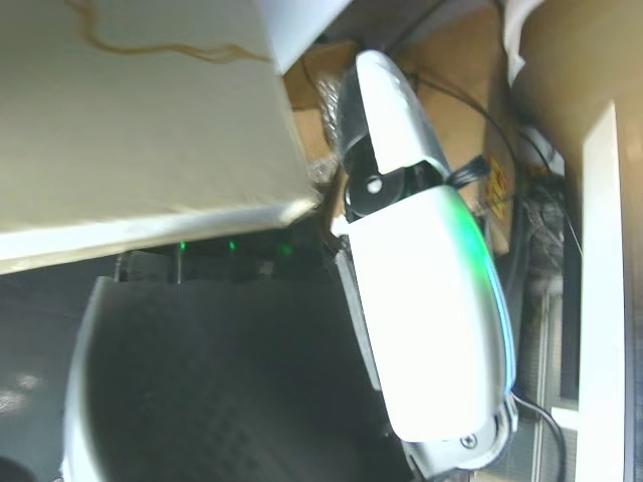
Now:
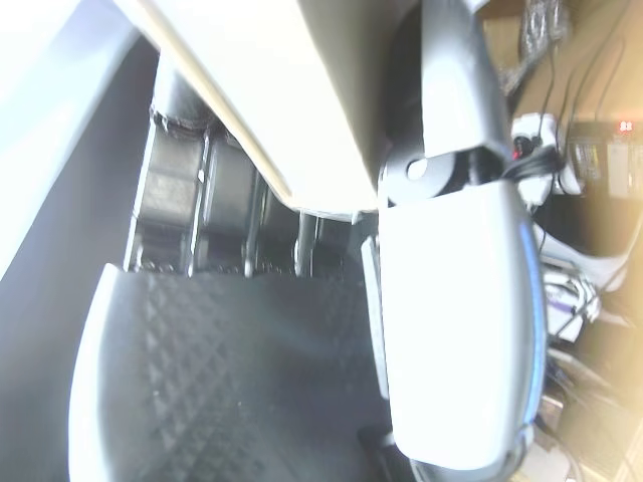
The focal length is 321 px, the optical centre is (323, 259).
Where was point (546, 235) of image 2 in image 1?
hidden
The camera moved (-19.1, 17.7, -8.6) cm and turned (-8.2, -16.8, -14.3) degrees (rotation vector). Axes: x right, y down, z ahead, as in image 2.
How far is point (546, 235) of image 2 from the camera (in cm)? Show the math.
Match in image 1: hidden, so can't triangulate
Depth ≈ 82.1 cm
